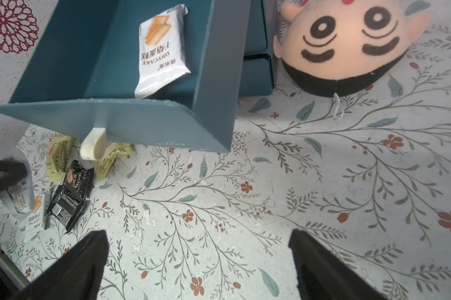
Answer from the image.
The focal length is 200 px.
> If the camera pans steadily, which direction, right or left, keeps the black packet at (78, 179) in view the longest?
left
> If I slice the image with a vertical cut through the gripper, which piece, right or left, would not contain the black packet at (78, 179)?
right
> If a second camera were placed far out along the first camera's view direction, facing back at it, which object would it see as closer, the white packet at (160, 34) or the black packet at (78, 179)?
the black packet
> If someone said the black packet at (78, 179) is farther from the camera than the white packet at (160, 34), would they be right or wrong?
right
